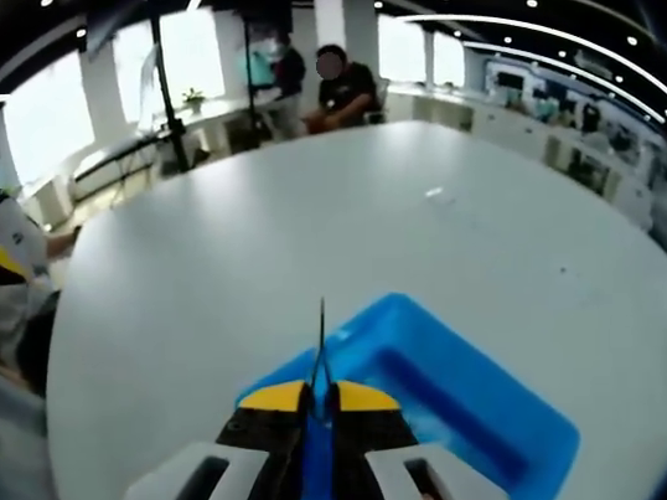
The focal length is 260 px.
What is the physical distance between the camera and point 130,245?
0.314 m

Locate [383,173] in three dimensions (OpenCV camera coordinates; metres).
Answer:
(0.094, -0.142, 0.466)

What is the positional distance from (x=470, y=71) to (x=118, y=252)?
672.7 centimetres

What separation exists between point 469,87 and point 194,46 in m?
5.523

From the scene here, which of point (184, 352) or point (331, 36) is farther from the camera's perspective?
point (331, 36)

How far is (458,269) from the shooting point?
0.849 feet

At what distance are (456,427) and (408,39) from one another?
553.3 centimetres

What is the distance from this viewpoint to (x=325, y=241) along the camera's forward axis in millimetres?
303

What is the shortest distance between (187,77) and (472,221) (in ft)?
13.263

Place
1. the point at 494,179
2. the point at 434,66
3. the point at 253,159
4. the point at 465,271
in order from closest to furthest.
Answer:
the point at 465,271 → the point at 494,179 → the point at 253,159 → the point at 434,66

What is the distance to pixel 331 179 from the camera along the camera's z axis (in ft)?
1.460

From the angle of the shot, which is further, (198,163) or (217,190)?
(198,163)

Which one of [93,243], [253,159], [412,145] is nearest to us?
[93,243]

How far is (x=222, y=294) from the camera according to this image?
0.239 metres

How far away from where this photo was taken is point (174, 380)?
0.534 feet

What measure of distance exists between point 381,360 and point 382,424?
117mm

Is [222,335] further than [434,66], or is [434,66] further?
[434,66]

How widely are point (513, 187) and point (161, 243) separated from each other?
0.631m

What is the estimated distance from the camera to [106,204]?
233.0 centimetres

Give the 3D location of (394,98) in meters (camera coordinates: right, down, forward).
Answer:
(0.721, -1.721, 2.592)

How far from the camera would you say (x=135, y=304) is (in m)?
0.223

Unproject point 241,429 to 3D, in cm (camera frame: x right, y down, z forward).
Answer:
(-2.6, 5.2, 5.9)

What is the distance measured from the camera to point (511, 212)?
356mm
